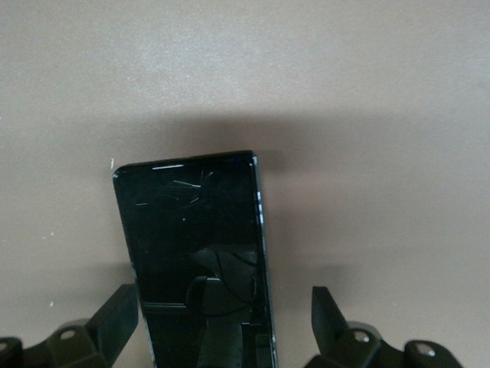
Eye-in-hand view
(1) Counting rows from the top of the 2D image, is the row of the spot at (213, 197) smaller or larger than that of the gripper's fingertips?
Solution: The row number is smaller for the spot at (213, 197).
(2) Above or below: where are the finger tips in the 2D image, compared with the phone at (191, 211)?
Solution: In the 2D image, the finger tips are below the phone at (191, 211).
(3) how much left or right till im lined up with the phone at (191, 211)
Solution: Close to 0.6 inches left.
